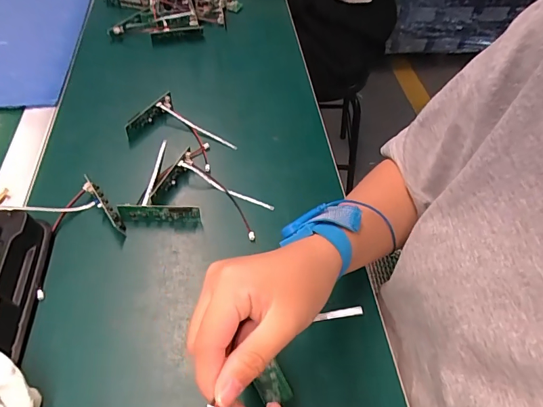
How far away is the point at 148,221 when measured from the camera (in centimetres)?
41.1

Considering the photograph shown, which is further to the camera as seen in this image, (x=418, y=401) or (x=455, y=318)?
(x=418, y=401)

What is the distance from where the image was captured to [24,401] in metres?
0.276

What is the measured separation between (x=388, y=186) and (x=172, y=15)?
47.1 cm

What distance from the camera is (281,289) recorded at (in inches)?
8.92

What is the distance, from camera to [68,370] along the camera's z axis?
1.040 ft

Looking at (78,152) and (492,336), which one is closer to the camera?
(492,336)

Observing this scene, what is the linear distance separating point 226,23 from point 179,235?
418 mm

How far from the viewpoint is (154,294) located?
361 millimetres

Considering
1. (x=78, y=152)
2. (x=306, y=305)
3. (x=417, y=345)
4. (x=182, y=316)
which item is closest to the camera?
(x=306, y=305)

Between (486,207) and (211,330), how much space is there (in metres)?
0.191

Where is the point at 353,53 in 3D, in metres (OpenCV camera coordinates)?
(0.201, -0.369, 0.962)

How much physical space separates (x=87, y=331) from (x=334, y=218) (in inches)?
9.14

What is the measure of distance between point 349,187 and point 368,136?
69.7cm

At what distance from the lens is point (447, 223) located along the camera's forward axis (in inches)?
11.16

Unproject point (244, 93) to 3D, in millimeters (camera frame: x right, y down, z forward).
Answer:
(-37, -152, 541)

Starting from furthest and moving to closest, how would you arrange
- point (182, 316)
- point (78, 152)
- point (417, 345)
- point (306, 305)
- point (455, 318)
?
point (78, 152) → point (182, 316) → point (417, 345) → point (455, 318) → point (306, 305)

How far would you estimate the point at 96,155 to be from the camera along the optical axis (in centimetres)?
48.4

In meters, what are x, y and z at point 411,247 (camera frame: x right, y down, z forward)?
(0.111, 0.035, 0.310)

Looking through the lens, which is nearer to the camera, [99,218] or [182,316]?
[182,316]

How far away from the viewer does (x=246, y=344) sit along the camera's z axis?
21.1 centimetres

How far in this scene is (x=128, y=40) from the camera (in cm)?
62.1

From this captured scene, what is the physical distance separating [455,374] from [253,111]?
1.258 feet
